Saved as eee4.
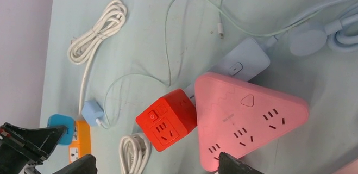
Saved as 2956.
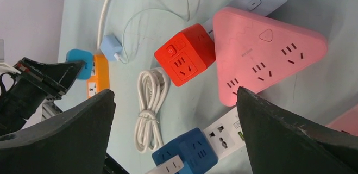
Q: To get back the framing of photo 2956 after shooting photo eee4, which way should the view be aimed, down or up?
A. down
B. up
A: A.
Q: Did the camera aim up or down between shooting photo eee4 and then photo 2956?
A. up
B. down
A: B.
